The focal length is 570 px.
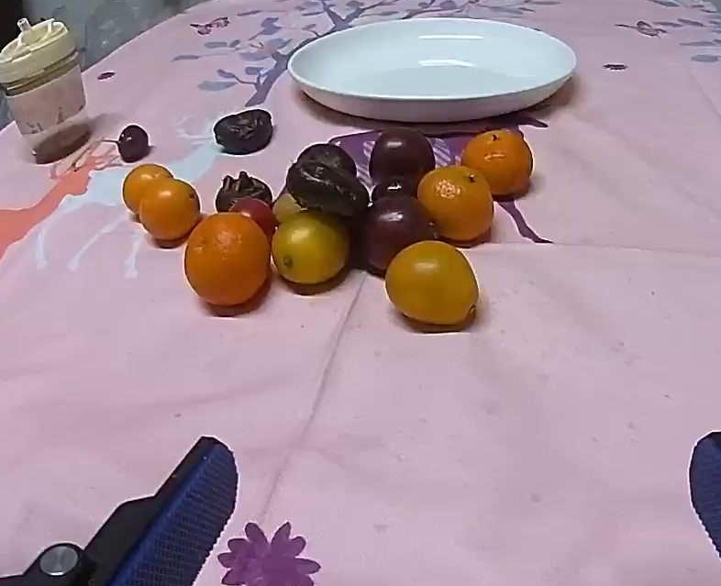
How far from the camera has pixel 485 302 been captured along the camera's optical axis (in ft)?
0.85

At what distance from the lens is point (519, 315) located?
9.77 inches

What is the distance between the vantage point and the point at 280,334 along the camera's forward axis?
0.856 feet

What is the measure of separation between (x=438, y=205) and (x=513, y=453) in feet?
0.46

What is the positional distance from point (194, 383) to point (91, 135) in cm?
38.7

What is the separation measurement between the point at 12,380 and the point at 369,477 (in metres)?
0.20

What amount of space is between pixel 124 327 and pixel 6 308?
10.5 centimetres

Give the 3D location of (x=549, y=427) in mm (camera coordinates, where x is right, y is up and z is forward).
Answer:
(69, -51, 198)

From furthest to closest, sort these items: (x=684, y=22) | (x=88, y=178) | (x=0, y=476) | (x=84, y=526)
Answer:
1. (x=684, y=22)
2. (x=88, y=178)
3. (x=0, y=476)
4. (x=84, y=526)

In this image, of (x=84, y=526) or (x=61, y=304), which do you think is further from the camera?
(x=61, y=304)

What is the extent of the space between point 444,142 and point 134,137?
0.26m

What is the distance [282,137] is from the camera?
17.14 inches

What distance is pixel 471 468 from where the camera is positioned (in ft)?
0.62

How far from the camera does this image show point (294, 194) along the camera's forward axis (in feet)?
0.88

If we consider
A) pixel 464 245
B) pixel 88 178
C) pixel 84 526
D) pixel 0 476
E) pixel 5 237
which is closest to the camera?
pixel 84 526

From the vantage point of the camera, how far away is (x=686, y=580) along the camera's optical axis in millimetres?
137

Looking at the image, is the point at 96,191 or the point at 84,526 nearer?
the point at 84,526

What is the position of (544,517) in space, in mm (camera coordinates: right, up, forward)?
(58, -74, 167)

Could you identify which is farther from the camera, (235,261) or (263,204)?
(263,204)

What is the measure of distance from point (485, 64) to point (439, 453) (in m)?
0.43

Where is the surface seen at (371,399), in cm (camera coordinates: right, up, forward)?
(0.4, -4.2, 22.3)

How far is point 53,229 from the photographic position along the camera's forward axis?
374 millimetres

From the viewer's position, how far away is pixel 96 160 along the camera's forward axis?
17.72 inches
